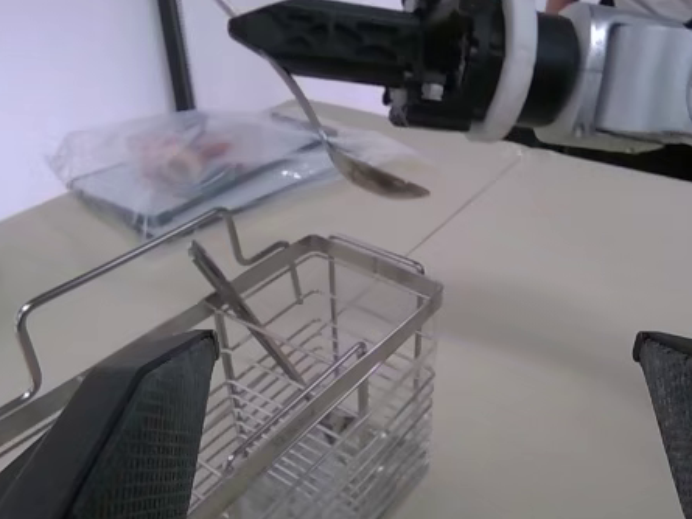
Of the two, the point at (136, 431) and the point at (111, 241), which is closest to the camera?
point at (136, 431)
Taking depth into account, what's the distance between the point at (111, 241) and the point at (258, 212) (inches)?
6.0
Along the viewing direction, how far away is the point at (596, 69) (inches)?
10.3
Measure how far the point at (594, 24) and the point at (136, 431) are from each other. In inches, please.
10.0
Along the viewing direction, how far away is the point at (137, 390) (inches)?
2.9
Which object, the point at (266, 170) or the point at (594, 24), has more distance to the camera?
point at (266, 170)
